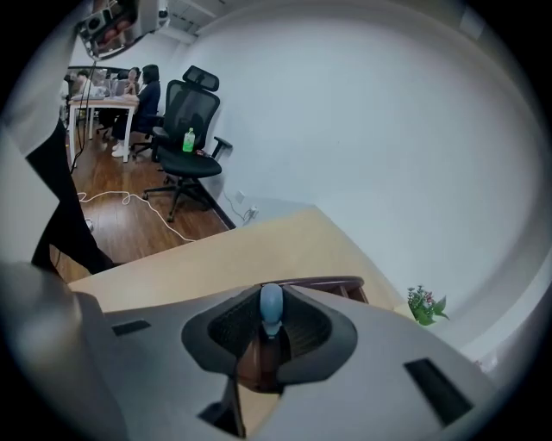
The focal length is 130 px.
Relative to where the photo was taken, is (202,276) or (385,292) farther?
(385,292)

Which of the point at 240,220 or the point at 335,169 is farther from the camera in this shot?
the point at 240,220

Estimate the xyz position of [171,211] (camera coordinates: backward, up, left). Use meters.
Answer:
(-0.976, 0.084, 0.914)

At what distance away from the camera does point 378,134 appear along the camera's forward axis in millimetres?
512

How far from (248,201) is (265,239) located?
2.734 feet

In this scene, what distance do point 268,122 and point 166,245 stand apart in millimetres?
1201

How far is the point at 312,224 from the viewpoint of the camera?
1.789 feet

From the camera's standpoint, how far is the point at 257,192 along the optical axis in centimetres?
101.8

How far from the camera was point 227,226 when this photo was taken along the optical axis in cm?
129.2

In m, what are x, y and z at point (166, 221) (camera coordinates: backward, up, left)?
(-0.938, -0.007, 0.939)

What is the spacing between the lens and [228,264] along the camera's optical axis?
204 millimetres

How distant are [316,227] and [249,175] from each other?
2.418ft

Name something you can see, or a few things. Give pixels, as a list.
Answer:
- small potted plant (425, 304)
- utility knife (271, 307)

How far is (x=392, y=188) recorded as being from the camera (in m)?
0.53

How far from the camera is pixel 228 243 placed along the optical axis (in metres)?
0.24

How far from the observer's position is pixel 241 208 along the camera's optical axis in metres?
1.15

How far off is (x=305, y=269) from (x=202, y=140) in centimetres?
141.2
